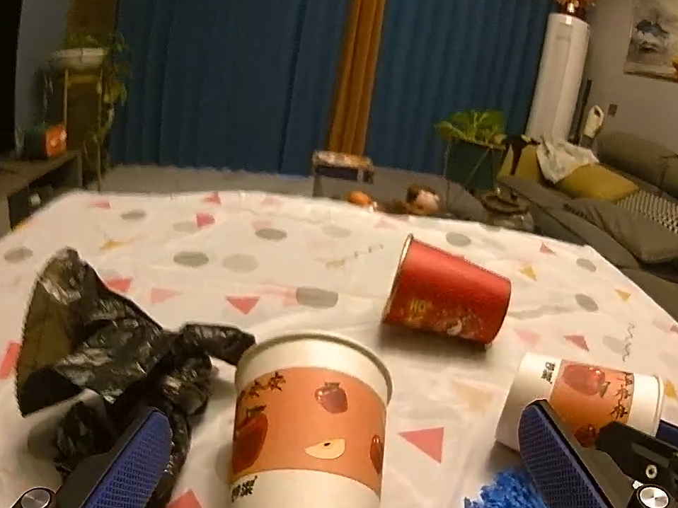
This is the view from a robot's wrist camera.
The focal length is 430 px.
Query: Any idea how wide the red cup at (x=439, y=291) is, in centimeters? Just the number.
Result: 5.4
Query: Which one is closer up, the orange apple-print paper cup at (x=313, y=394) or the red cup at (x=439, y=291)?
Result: orange apple-print paper cup
